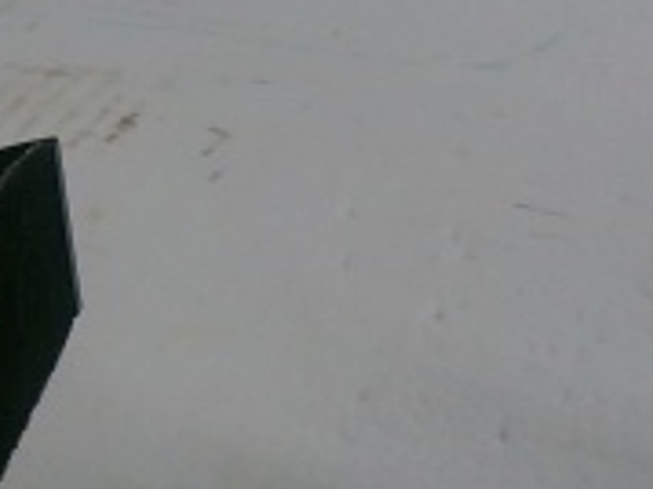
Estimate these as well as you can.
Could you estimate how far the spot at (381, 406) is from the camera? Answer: I'd say 0.163 m.
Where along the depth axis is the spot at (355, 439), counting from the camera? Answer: The camera is 0.158 m from the spot at (355, 439).
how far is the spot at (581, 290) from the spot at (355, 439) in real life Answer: I'd say 0.065 m.
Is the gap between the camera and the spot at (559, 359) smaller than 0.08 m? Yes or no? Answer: No
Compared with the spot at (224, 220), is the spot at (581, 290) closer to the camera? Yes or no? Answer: Yes
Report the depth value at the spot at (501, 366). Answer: Maybe 0.169 m.
